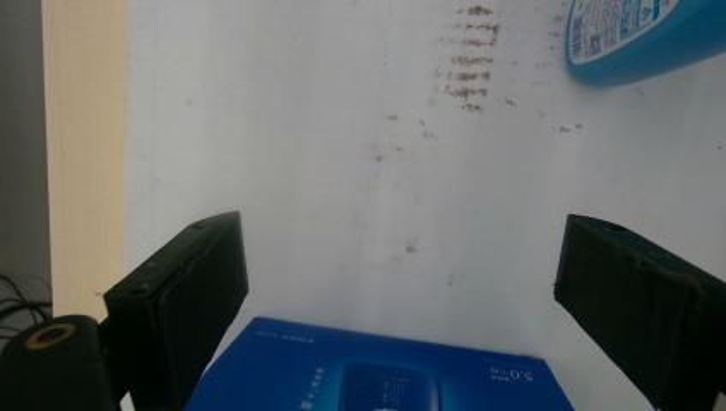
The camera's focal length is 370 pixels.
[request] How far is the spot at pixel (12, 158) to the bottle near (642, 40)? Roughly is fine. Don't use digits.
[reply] One hundred forty-seven centimetres.
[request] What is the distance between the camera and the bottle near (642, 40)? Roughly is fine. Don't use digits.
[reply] Eighteen centimetres.
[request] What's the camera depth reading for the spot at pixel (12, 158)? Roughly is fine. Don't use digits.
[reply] One hundred eight centimetres.
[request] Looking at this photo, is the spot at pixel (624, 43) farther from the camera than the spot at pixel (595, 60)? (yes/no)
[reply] No.
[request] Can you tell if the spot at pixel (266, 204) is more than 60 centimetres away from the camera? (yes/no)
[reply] No.
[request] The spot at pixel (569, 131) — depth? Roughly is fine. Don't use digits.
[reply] Twenty-seven centimetres.
